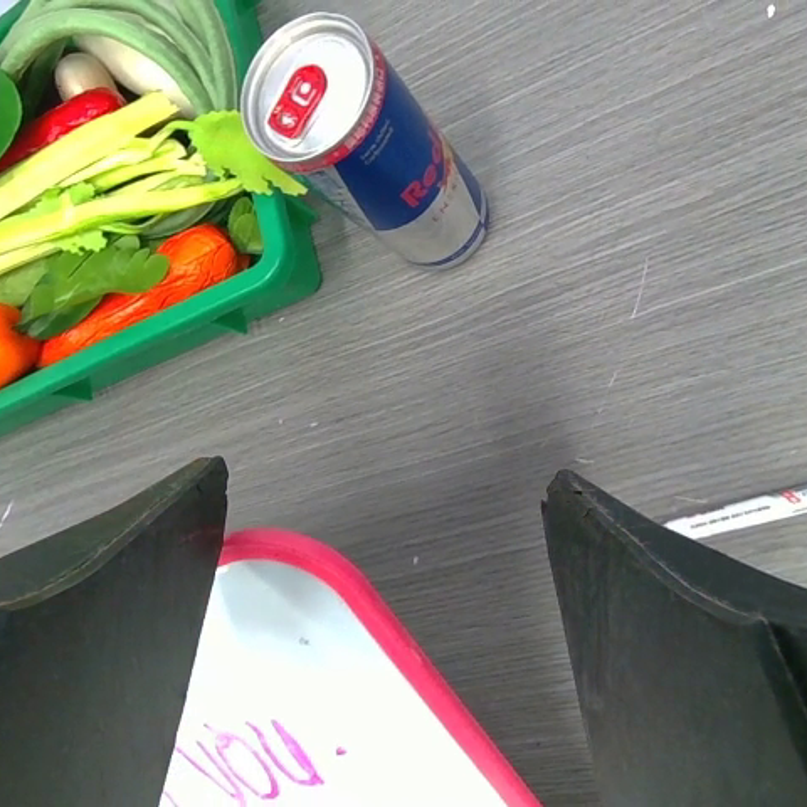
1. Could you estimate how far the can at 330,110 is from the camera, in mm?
214
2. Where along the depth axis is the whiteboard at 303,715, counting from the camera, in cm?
16.2
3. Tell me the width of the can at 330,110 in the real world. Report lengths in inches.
1.8
